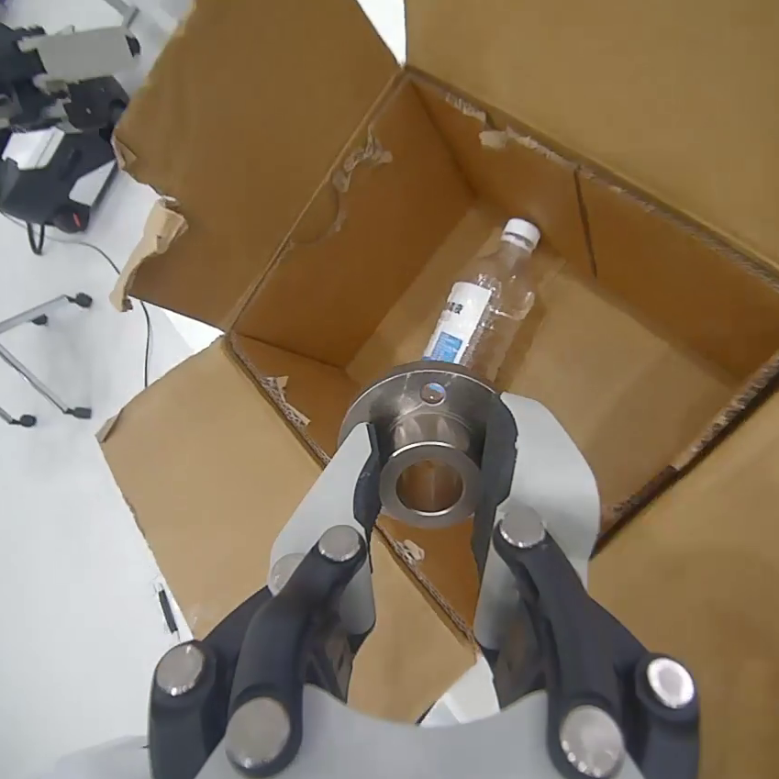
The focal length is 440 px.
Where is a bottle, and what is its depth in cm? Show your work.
Pixel: (490, 298)
Endpoints: (456, 281), (528, 312)
Size in the image = √((528 - 456)² + (312 - 281)²) = 78 px
Real size ≈ 7.1 cm
Depth = focal length × real size / size in the image = 440 × 7.1 / 78 = 40.1 cm
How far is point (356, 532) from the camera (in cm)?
8.9
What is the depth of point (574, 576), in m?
0.081
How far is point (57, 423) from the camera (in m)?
1.822
